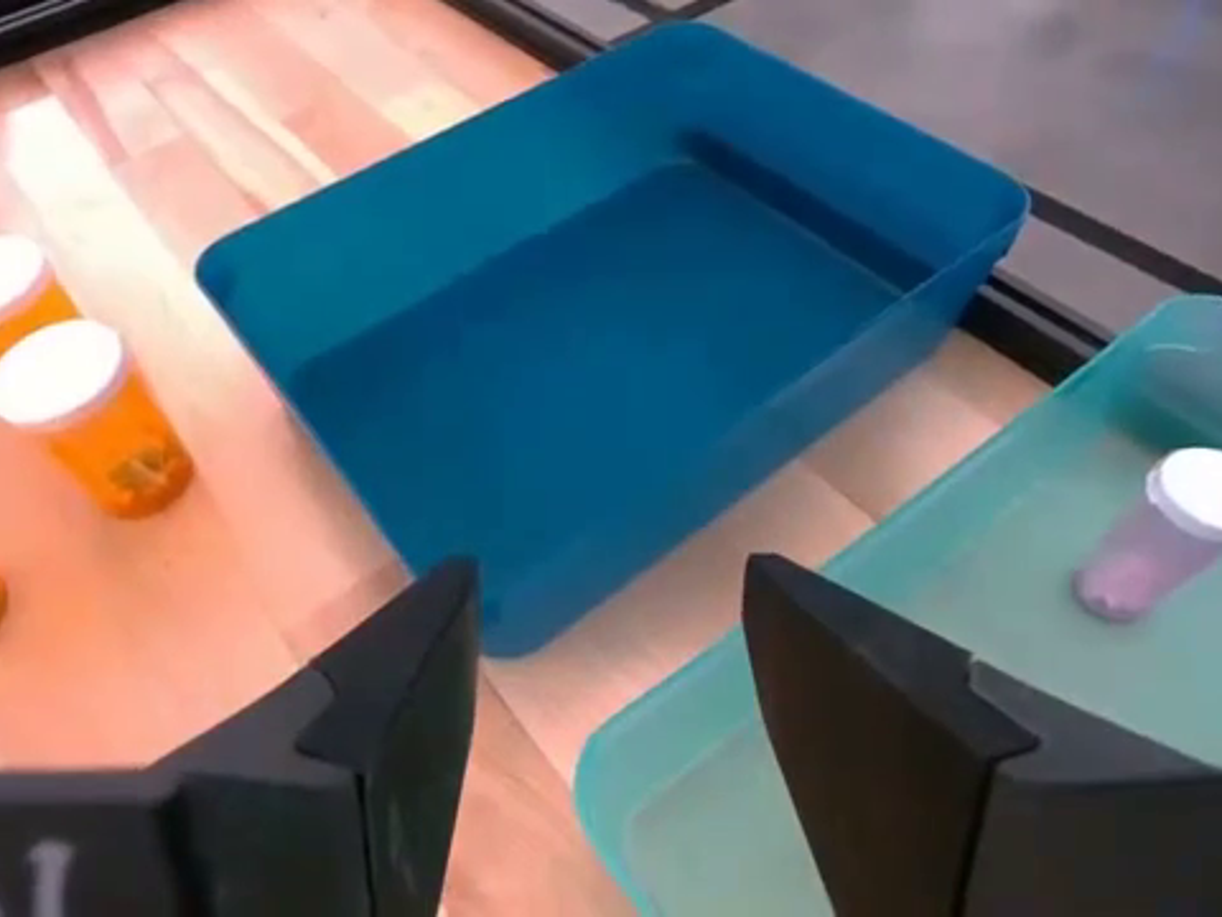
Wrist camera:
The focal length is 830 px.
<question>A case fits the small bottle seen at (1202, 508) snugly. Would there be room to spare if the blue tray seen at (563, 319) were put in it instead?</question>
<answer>no</answer>
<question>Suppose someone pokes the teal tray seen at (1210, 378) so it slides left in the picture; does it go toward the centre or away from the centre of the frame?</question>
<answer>toward the centre</answer>
